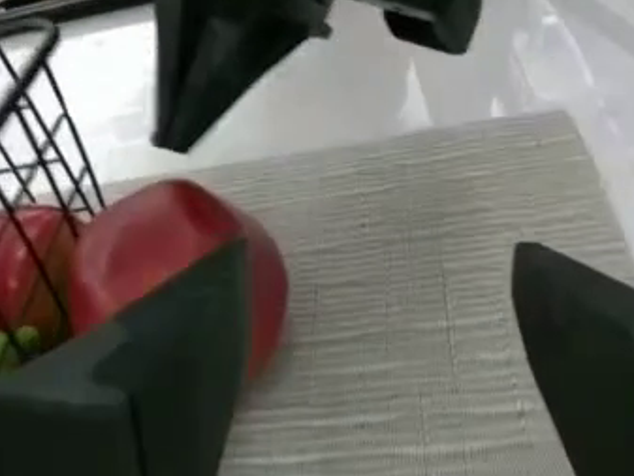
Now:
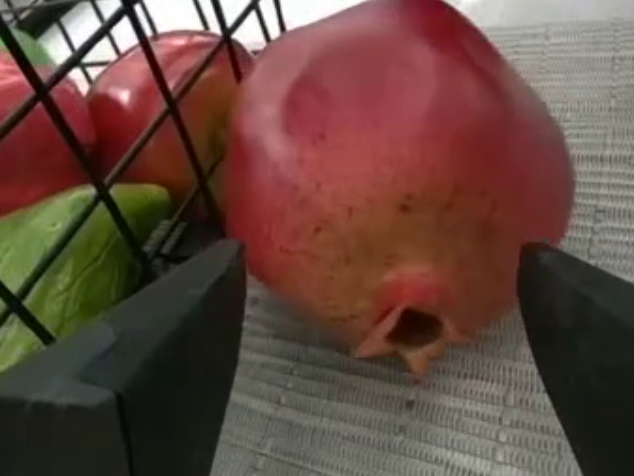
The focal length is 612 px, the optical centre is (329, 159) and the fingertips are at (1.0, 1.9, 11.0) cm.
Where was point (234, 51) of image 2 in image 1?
[71, 221]
